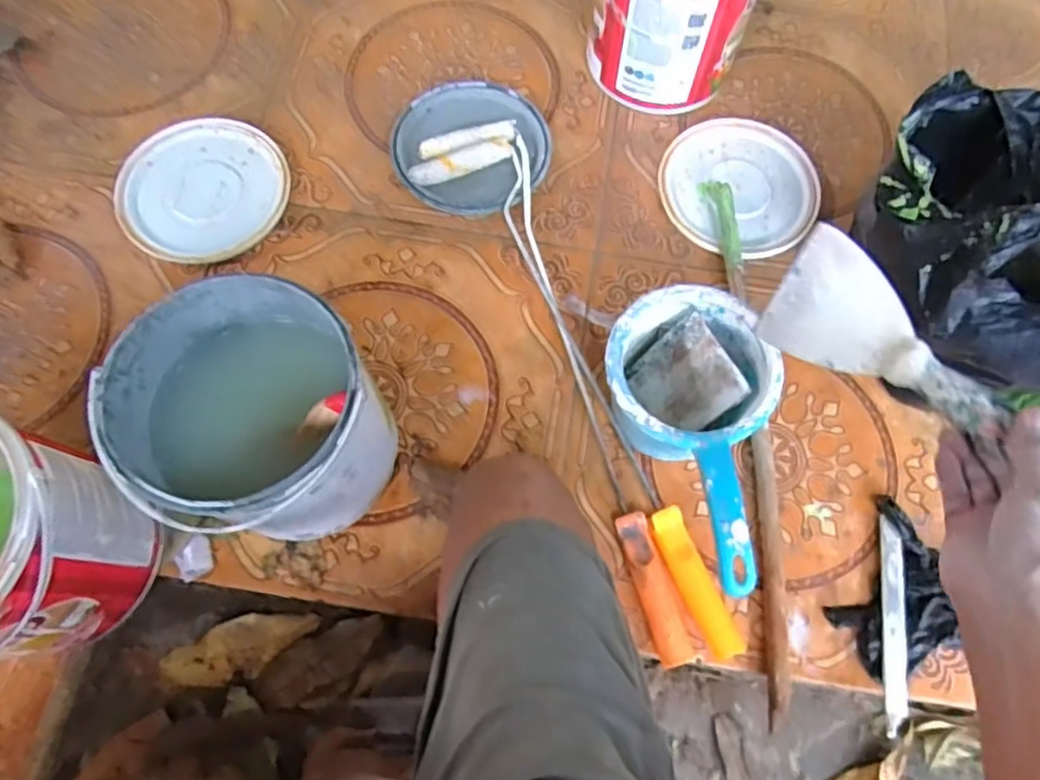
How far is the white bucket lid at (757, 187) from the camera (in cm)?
76.3
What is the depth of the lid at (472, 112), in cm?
75.7
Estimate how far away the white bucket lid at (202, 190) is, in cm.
72.8
